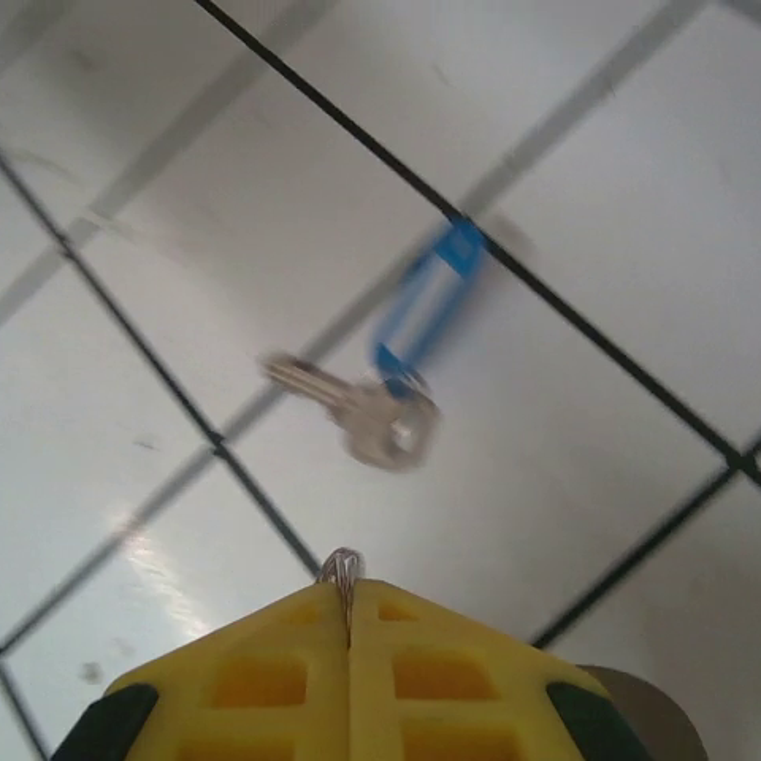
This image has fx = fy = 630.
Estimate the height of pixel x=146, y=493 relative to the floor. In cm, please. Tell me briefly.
It's 0 cm up.
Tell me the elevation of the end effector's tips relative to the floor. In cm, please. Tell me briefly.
I'd estimate 8 cm.
